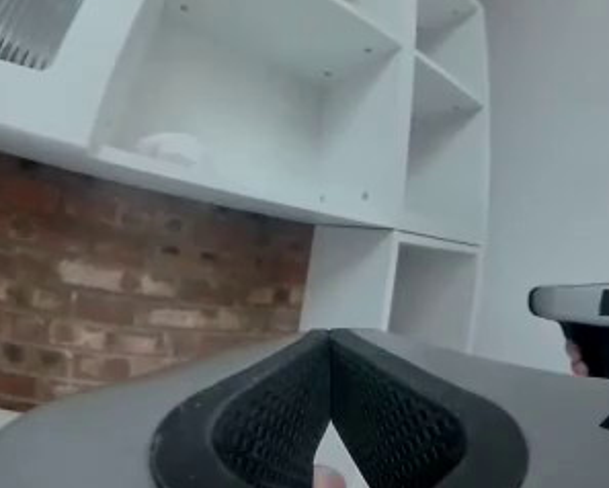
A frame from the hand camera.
1. How far does pixel (333,253) lie from the point of view of this shot?
(a) 127.5 cm
(b) 60.5 cm
(b)
2. How far does pixel (183,117) lie from the point of view of this shot?
(a) 72.9 cm
(b) 51.5 cm
(b)
3. How far does pixel (177,158) lie from the point of view of this shot?
(a) 34.7 cm
(b) 67.2 cm
(a)
4. How far does pixel (240,226) lie from the point of view of this shot?
(a) 135.3 cm
(b) 16.0 cm
(c) 66.5 cm
(d) 32.6 cm
(c)
5. How far does pixel (269,191) lie from the point of view of this shot?
(a) 35.8 cm
(b) 12.2 cm
(c) 20.9 cm
(a)
6. How far does pixel (429,189) lie from the point of view of this shot?
(a) 155.5 cm
(b) 73.3 cm
(b)
